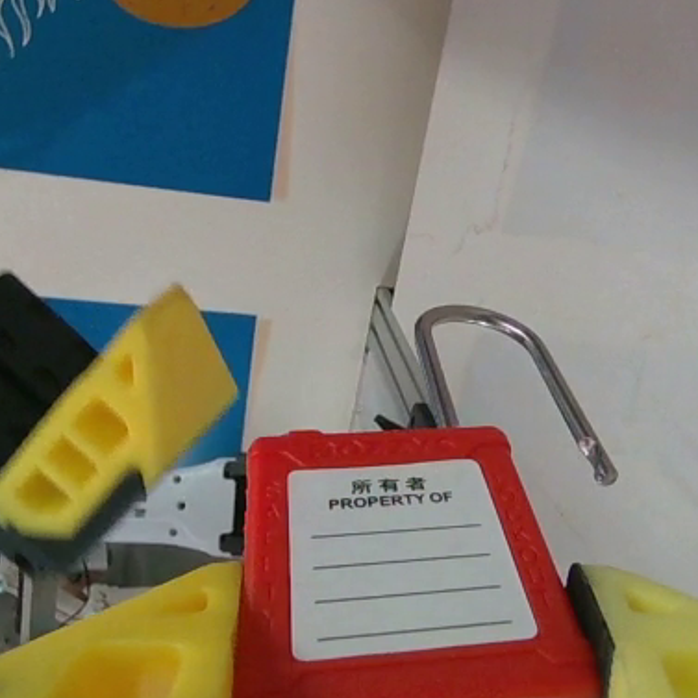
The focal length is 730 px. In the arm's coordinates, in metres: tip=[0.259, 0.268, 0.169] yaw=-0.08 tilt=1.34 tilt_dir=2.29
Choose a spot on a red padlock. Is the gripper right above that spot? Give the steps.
Red padlock: at (411, 598)
Spot straight below the gripper: right of the image
Gap right in the image: about 0.013 m, after correcting for the viewing angle (in raw pixels, the point is left of the landing spot)
Gap up in the image: about 0.002 m
Image right, in the arm's axes = (cos(yaw), sin(yaw)) = (cos(-0.08), sin(-0.08)) = (0.997, -0.080)
Image up, in the arm's axes = (-sin(yaw), cos(yaw)) = (0.080, 0.997)
Move = gap right * image right + gap up * image up = 0.013 * (0.997, -0.080) + 0.002 * (0.080, 0.997) = (0.013, 0.001) m
Goal = tip + move = (0.259, 0.268) + (0.013, 0.001) = (0.272, 0.269) m
Length of the move = sqrt(0.013^2 + 0.001^2) = 0.013 m
Lined up (within 0.02 m)? 0.013 < 0.02, so yes
